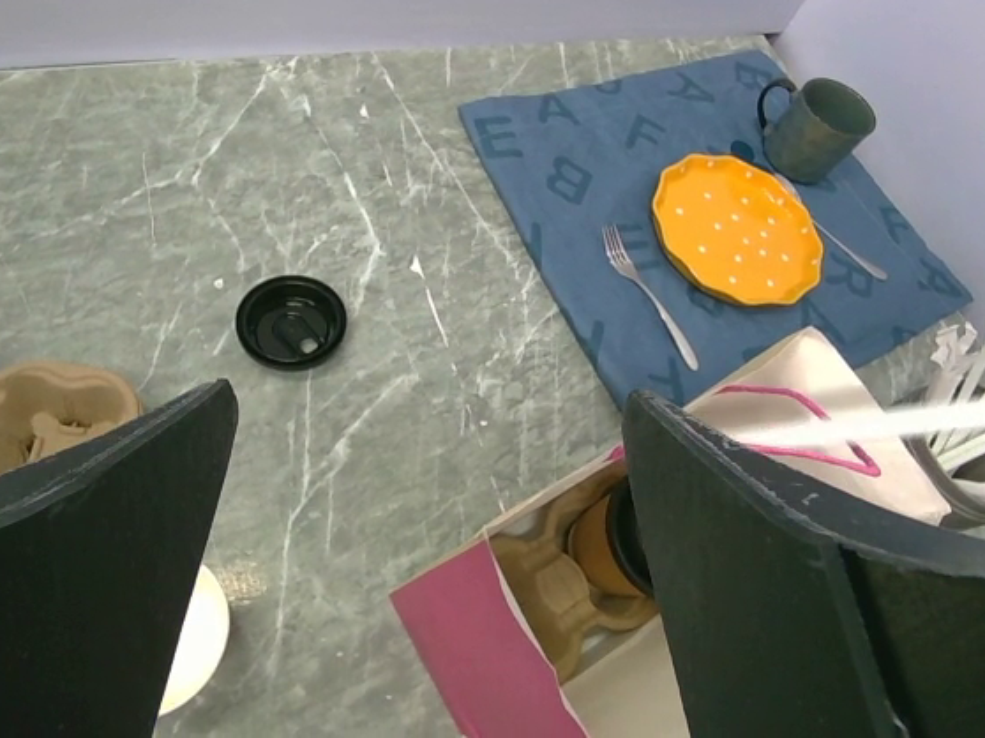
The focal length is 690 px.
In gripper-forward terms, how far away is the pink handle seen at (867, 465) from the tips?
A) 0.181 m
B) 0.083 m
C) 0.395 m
B
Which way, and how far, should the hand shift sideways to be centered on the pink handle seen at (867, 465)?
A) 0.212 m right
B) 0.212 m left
A
